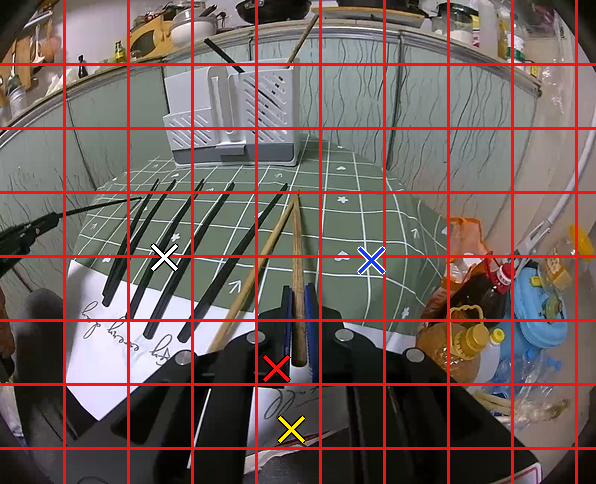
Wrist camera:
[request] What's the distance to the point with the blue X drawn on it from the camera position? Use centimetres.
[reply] 22.2 centimeters
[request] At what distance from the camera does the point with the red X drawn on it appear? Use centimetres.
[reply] 6.8 centimeters
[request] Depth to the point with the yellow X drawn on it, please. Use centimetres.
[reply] 12.7 centimeters
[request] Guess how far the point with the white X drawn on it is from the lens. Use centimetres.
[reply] 22.7 centimeters
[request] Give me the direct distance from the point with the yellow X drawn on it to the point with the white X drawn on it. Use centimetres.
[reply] 21.3 centimeters
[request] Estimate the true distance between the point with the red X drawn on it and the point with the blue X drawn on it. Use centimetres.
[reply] 17.6 centimeters
